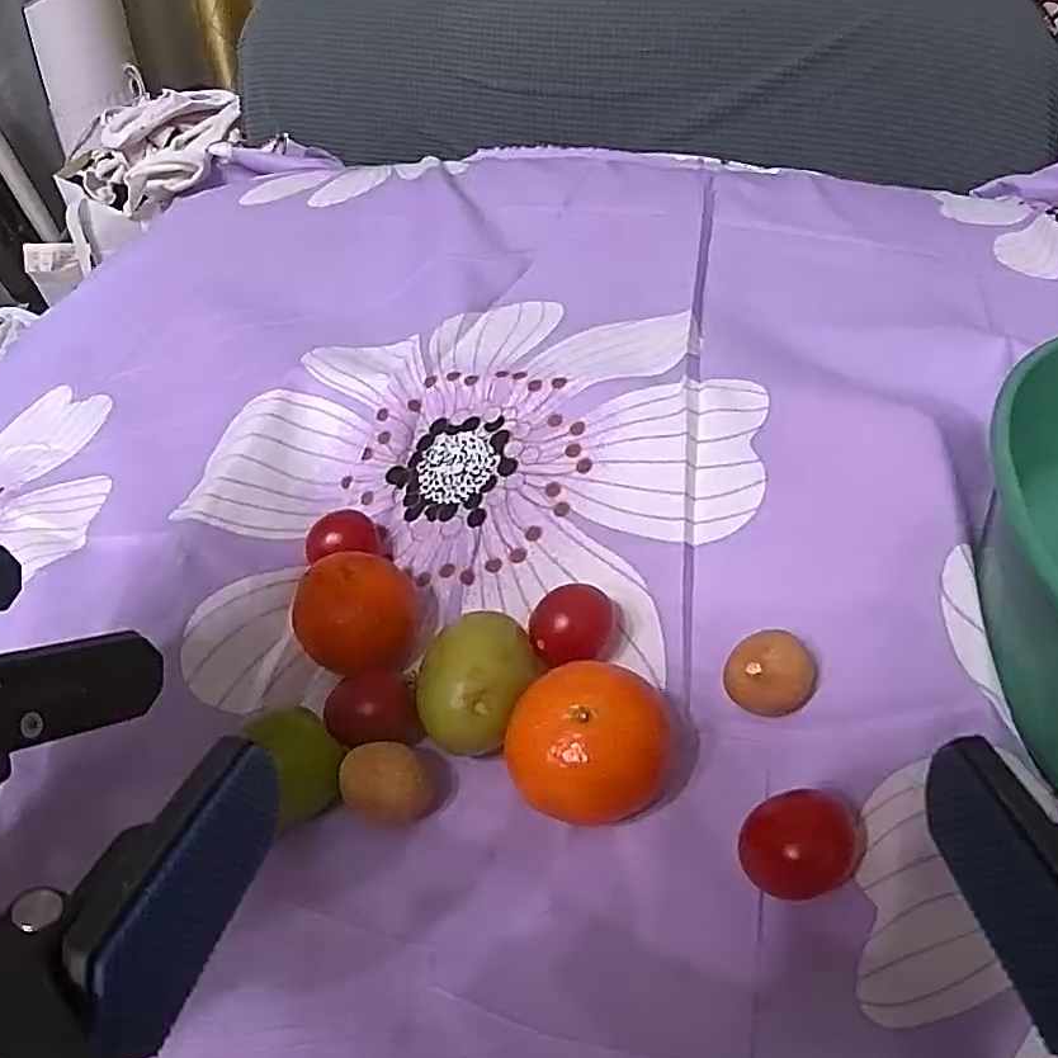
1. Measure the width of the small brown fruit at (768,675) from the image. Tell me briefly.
About 28 millimetres, judging by the image.
